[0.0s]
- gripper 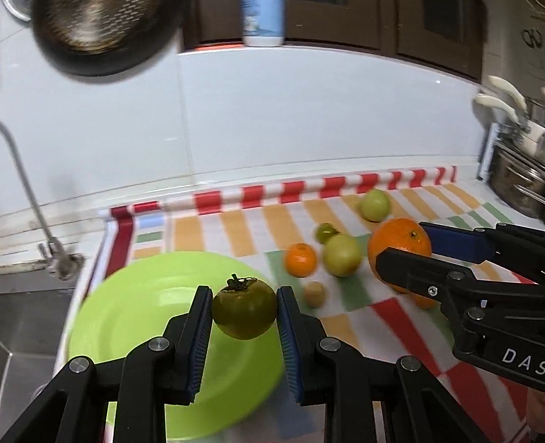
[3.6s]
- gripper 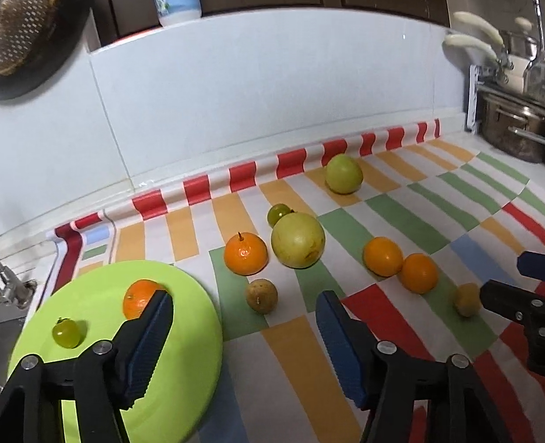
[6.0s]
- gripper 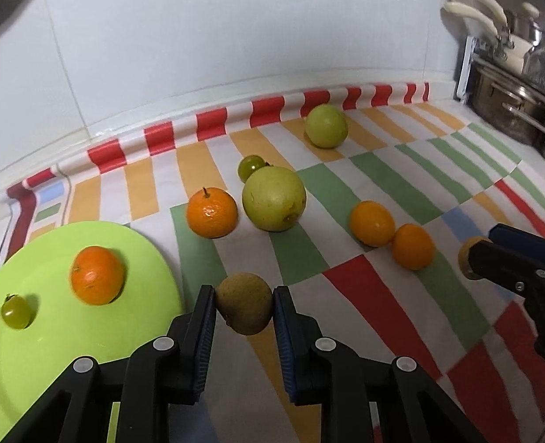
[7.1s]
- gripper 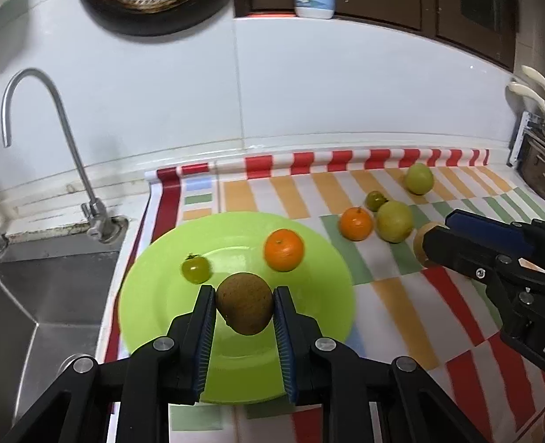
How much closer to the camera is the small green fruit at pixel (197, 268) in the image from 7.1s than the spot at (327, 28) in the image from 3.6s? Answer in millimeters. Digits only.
72
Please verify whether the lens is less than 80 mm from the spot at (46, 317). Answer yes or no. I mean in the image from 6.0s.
No.
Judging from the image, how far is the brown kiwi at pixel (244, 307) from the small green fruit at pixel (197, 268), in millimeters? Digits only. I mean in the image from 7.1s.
149
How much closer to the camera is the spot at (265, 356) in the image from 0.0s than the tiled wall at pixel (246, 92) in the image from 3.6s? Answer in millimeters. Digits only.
124
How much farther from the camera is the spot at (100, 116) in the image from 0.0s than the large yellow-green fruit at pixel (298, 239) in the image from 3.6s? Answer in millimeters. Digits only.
77
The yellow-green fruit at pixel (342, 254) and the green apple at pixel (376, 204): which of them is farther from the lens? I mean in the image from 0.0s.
green apple
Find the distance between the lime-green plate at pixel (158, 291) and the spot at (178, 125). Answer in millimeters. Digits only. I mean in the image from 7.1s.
247
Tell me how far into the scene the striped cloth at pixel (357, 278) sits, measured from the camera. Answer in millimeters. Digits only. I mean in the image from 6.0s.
184
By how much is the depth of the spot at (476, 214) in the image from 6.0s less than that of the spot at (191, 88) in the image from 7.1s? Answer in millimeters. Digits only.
107
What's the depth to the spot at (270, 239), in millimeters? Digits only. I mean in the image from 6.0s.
211
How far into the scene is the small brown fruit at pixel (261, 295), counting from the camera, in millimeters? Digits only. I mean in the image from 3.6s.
203
